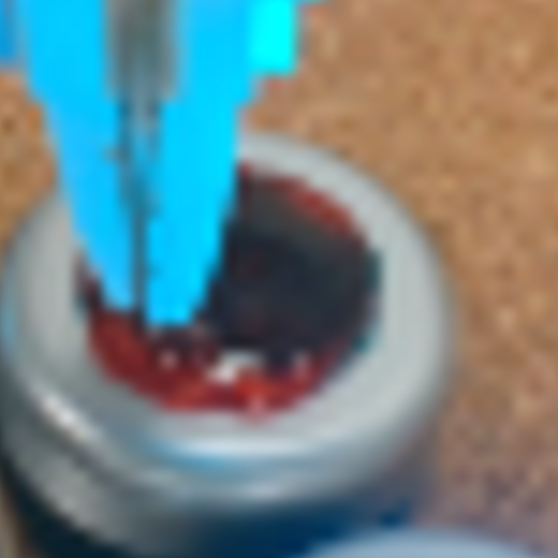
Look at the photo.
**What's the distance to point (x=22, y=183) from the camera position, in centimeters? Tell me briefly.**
Along the camera's viewing axis, point (x=22, y=183) is 27.7 cm out.

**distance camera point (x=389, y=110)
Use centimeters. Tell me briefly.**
Along the camera's viewing axis, point (x=389, y=110) is 29.7 cm out.

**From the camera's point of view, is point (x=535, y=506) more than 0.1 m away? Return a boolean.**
true

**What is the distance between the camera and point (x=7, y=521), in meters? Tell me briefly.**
The estimated depth of point (x=7, y=521) from the camera is 0.233 m.

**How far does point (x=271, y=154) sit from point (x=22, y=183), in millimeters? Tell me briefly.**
The distance from point (x=22, y=183) to point (x=271, y=154) is 64 mm.

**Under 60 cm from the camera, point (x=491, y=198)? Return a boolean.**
true

